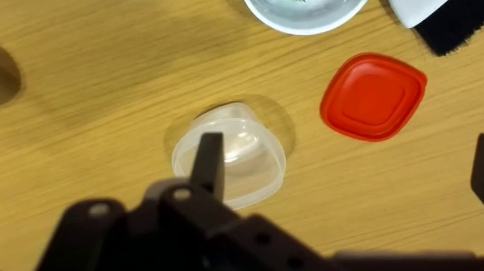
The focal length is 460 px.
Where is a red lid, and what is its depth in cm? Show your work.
Pixel: (376, 89)
Endpoints: (352, 137), (392, 58)
Size in pixels = sqrt((392 - 352)^2 + (137 - 58)^2) = 89 px
Physical size ≈ 11.1 cm
Depth = focal length * physical size / size in pixels = 460 * 11.1 / 89 = 57.4 cm
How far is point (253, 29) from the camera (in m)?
0.501
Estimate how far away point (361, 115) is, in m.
0.572
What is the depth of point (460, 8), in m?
0.471
